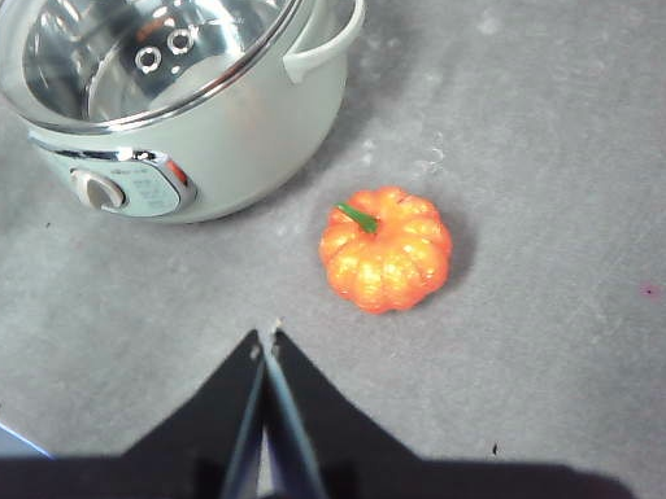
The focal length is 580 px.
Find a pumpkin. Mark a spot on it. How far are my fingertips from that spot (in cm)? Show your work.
Where the fingertips would meet: at (265, 344), depth ~ 13.4 cm
Pumpkin: at (386, 252), depth ~ 36.3 cm
Ahead = object depth - fingertip depth = 36.3 - 13.4 = 22.9 cm
Right of the fingertips ~ 7.5 cm
Down from the fingertips ~ -1.3 cm
Distance = sqrt(ahead**2 + right**2 + down**2) = sqrt(22.9**2 + 7.5**2 + (-1.3)**2) = 24.1 cm
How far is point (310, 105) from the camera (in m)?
0.402
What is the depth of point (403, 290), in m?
0.359
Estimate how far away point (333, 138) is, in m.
0.472
